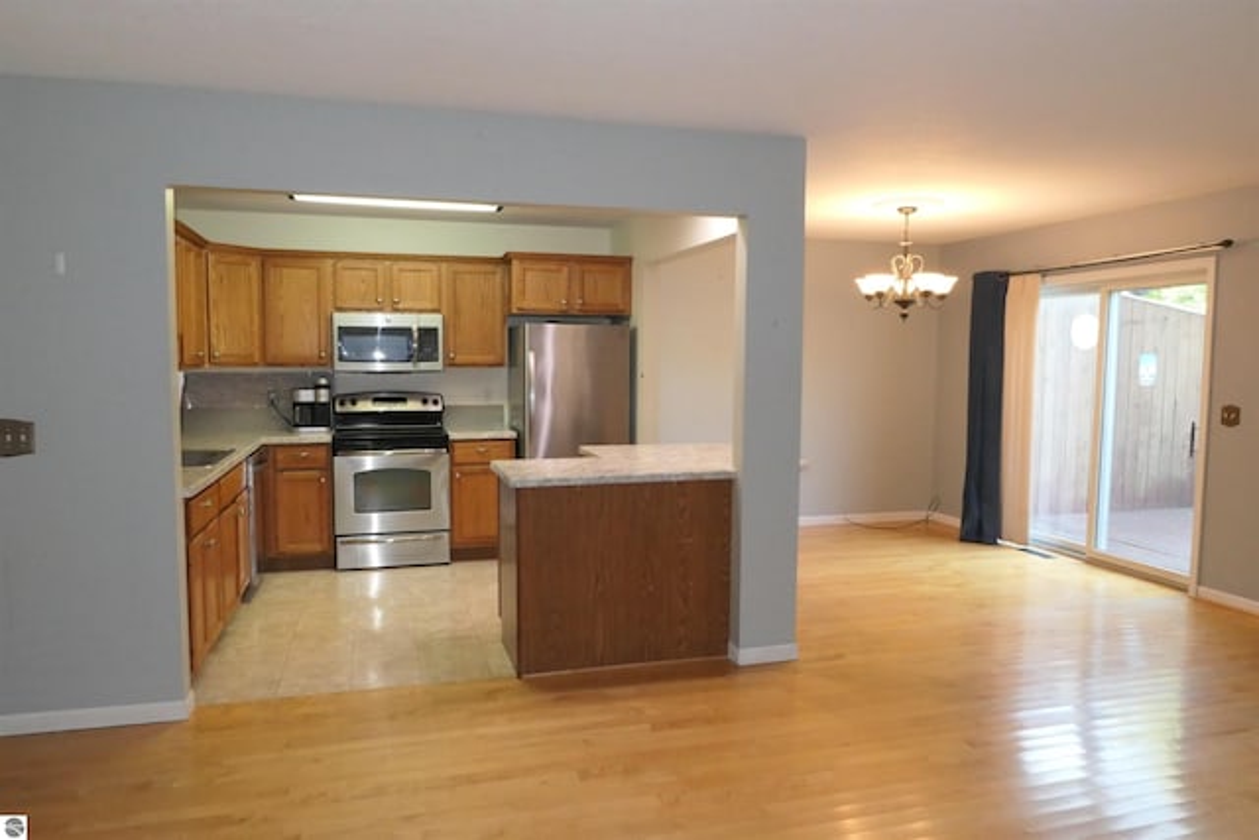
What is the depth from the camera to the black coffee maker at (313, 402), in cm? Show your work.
Edges: (317, 377), (317, 427)
Actual size parallel to the image plane ≈ 35.3 cm
Apparent size = 427 - 377 = 50 px
Focal length ≈ 860 px
Distance = focal length * actual size / apparent size = 860 * 35.3 / 50 = 607.2 cm
